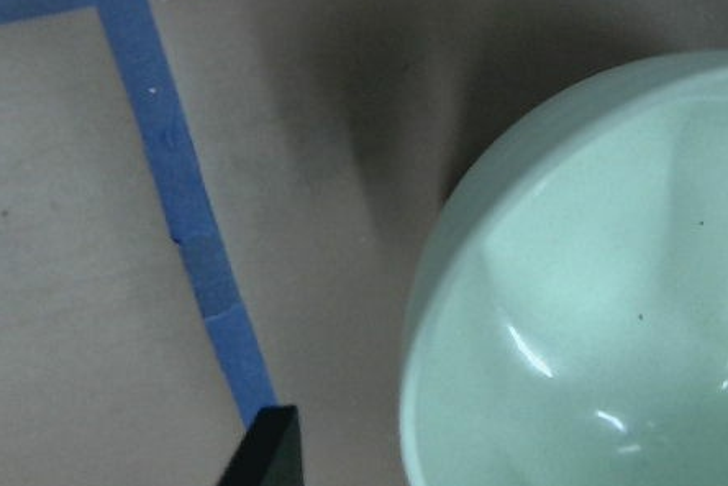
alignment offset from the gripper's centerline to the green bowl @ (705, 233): right: 5.3 cm, then up: 2.7 cm
